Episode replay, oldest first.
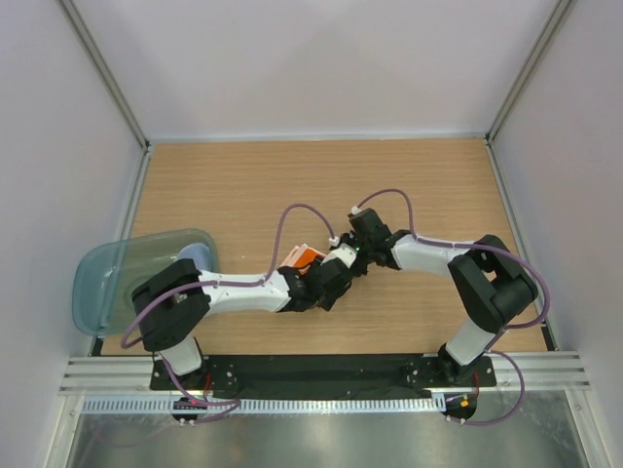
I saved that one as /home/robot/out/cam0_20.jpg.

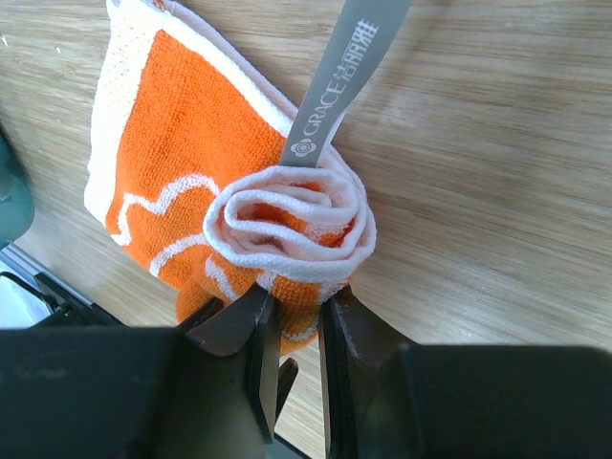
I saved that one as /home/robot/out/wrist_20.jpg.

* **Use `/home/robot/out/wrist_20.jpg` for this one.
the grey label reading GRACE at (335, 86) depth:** 10 centimeters
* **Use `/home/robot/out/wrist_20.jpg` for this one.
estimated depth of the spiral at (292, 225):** 11 centimeters
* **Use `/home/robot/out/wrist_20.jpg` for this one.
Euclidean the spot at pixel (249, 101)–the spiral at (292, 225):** 5 centimeters
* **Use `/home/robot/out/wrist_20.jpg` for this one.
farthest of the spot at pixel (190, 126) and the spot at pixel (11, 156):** the spot at pixel (11, 156)
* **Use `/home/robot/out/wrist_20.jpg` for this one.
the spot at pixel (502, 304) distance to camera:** 12 centimeters
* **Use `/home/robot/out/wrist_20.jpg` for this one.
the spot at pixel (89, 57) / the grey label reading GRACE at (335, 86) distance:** 16 centimeters
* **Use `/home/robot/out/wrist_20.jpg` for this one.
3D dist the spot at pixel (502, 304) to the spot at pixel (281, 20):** 12 centimeters
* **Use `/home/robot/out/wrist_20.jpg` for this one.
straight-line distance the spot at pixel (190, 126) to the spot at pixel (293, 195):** 6 centimeters
